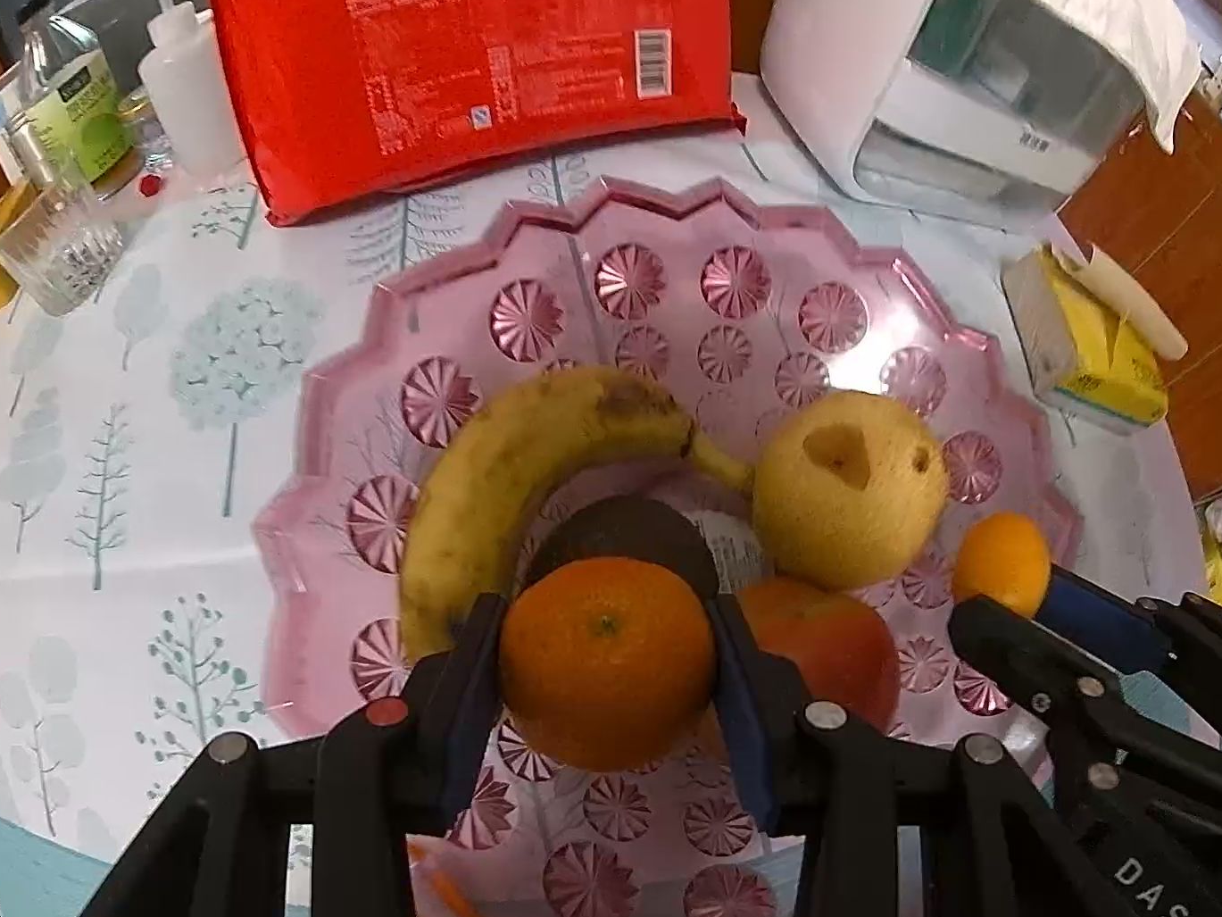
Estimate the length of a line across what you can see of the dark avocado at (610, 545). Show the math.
True span ≈ 5.0 cm
Opposite edges: (543, 539), (712, 556)
Apparent span = √((712 − 543)² + (556 − 539)²) = 170 px
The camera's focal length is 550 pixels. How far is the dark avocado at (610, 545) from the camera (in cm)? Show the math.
Depth = focal length × true span ÷ apparent span = 550 × 5.0 ÷ 170 = 16.2 cm
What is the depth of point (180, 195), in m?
0.26
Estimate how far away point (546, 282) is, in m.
0.19
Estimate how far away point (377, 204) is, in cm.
25.9
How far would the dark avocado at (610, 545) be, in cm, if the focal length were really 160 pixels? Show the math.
Depth = focal length × true span ÷ apparent span = 160 × 5.0 ÷ 170 = 4.7 cm
